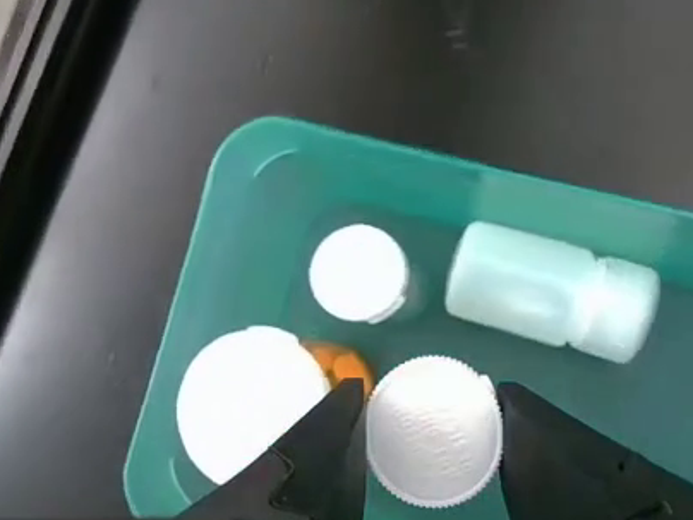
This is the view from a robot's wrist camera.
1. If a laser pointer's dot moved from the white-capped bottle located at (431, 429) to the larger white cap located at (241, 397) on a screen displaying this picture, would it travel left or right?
left
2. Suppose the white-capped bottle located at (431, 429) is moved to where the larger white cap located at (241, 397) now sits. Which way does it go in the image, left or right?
left
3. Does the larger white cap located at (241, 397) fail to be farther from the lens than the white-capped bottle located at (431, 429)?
no
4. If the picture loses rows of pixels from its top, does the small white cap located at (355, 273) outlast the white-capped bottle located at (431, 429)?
no
